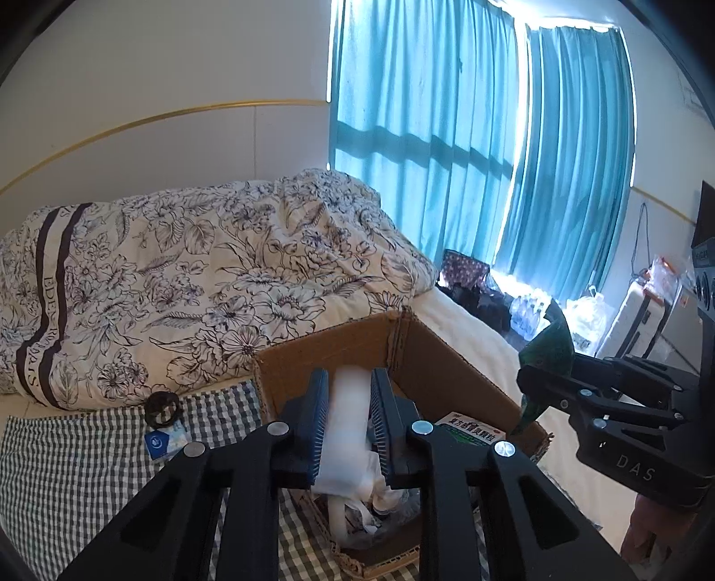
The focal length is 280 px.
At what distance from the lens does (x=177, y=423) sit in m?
0.356

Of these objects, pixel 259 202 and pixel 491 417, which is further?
pixel 259 202

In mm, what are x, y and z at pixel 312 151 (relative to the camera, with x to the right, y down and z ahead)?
(-153, -691, 1081)

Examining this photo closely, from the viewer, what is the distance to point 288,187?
27.36 inches

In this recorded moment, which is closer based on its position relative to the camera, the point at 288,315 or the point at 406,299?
the point at 288,315

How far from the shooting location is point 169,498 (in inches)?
1.89

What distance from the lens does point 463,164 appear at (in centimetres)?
151.6

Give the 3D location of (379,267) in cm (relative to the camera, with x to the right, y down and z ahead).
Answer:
(6.7, -7.9, 55.7)

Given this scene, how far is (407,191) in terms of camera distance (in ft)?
4.786

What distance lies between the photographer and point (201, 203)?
0.623m

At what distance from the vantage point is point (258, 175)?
1041 millimetres

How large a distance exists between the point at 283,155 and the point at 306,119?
0.193 m

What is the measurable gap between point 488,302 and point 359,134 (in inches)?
52.81

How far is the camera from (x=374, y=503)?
0.238 meters

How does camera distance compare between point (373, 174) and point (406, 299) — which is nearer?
point (406, 299)

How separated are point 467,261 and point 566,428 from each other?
1.702m

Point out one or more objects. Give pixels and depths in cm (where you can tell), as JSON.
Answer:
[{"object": "white bottle", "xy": [346, 429]}, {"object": "cardboard box", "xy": [452, 357], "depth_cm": 32.2}, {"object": "checked cloth", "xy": [85, 452]}]
